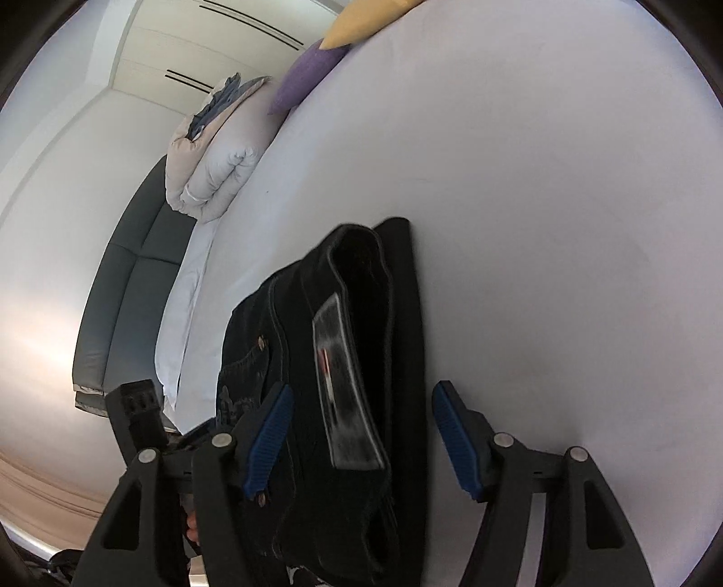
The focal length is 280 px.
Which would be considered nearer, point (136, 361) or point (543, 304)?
point (543, 304)

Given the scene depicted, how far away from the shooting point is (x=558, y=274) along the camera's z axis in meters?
0.10

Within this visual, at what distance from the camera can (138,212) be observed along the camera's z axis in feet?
4.09

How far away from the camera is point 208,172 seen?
0.86m

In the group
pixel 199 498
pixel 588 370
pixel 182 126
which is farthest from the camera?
pixel 182 126

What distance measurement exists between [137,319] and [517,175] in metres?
1.68

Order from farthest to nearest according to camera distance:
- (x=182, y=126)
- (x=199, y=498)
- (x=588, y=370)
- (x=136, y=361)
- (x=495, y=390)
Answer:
(x=136, y=361) > (x=182, y=126) > (x=495, y=390) > (x=588, y=370) > (x=199, y=498)

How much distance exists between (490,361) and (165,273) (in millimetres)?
1714

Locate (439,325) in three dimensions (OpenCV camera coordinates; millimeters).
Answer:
(41, 9, 148)

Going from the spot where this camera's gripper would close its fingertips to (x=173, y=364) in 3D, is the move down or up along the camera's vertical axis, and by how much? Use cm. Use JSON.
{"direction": "down", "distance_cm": 18.8}

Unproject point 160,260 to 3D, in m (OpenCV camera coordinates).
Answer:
(-1.199, -0.291, 1.301)

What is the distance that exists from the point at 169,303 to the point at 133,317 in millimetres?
314

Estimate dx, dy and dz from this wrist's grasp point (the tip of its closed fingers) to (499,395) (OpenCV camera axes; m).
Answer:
(0.061, 0.003, -0.017)

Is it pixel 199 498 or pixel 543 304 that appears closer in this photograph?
pixel 199 498

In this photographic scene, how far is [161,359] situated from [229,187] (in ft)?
2.63

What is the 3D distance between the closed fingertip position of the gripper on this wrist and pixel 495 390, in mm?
61

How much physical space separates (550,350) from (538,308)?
2.1 cm

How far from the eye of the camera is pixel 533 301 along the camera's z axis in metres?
0.11

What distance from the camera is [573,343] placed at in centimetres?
9.3

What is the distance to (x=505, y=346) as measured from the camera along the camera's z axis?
0.12 meters

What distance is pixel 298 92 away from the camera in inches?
27.87

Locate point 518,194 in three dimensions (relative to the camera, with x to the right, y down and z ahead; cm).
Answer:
(8.7, -6.5, 12.9)

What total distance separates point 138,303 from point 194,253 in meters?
0.46

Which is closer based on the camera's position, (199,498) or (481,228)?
(199,498)

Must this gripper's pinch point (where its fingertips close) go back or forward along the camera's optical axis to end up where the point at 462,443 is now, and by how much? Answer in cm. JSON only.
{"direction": "back", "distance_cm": 5.0}

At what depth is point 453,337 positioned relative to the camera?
0.14 m

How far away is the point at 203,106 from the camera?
775 mm
